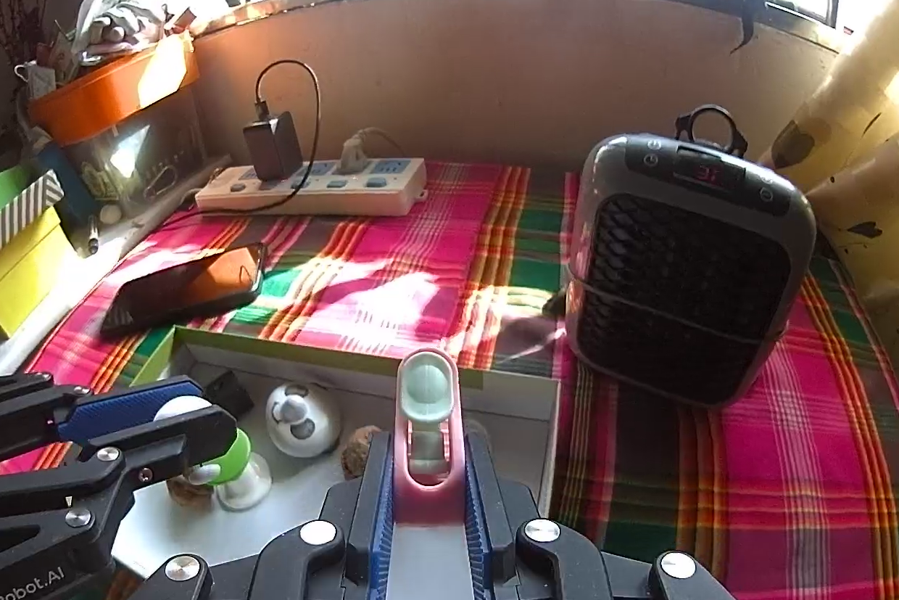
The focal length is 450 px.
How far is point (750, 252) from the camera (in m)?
0.145
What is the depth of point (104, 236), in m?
0.475
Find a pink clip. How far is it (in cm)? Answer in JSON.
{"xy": [428, 411], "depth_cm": 11.5}
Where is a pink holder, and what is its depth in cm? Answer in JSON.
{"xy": [424, 500], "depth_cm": 10.2}
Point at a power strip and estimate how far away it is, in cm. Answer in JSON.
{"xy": [388, 186], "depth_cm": 38.1}
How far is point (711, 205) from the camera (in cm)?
14.7
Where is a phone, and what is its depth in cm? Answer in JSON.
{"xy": [214, 284], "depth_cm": 33.5}
